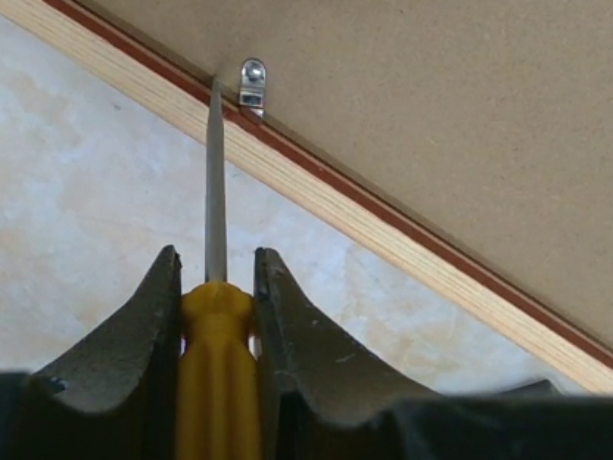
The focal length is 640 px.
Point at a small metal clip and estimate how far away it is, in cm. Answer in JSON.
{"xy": [254, 68], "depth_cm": 20.6}
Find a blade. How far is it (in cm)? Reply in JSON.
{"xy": [215, 115], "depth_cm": 19.3}
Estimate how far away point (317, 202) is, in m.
0.22
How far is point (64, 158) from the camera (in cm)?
25.8
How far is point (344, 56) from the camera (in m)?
0.20
